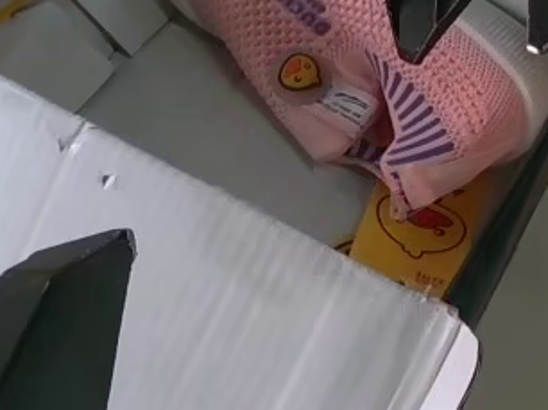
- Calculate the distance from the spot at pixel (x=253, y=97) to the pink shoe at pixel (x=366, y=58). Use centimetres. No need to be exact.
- 6 cm
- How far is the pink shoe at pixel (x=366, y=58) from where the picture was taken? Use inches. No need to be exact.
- 10 in
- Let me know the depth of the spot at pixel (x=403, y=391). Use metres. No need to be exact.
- 0.16 m
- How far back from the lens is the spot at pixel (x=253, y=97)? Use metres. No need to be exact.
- 0.29 m
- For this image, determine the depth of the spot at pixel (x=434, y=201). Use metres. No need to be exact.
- 0.24 m
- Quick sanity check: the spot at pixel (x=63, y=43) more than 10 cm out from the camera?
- yes
